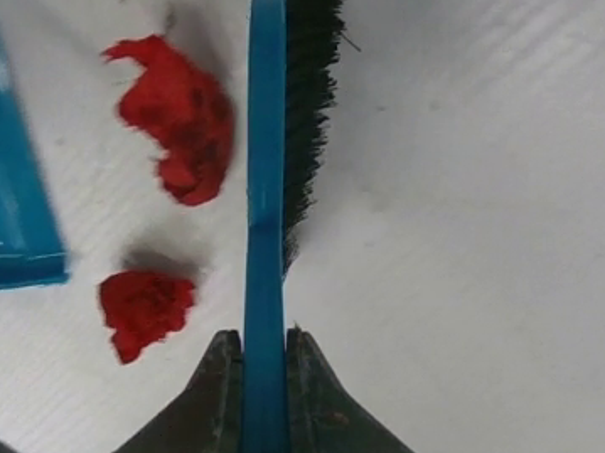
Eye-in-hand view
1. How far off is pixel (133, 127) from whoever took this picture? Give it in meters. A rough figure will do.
0.23 m
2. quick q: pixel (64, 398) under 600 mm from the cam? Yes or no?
yes
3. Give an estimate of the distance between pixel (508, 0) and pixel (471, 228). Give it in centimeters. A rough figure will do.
7 cm
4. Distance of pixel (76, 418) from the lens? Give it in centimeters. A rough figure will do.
33 cm
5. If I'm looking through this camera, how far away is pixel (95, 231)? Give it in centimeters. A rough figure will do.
27 cm
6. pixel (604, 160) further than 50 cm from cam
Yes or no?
no
